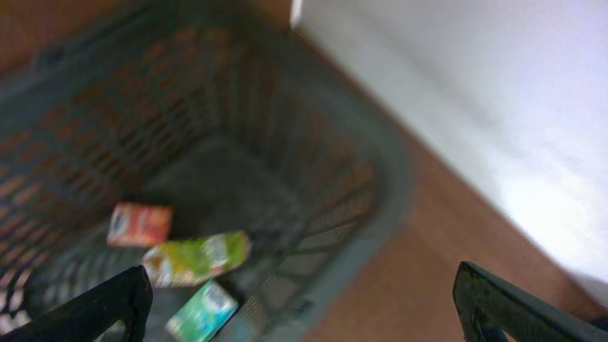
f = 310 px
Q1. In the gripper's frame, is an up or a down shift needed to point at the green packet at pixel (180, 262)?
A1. down

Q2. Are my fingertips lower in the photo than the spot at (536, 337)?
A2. no

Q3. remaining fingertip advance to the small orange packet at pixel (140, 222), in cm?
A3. about 27.6cm

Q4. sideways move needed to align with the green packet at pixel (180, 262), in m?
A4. 0.163m to the left

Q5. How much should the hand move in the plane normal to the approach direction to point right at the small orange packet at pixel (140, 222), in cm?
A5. 22.7cm to the left, then 17.6cm down

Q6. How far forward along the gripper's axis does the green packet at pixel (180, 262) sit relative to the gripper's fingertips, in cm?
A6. about 23.7cm

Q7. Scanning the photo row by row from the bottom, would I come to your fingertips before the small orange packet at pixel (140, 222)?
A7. yes

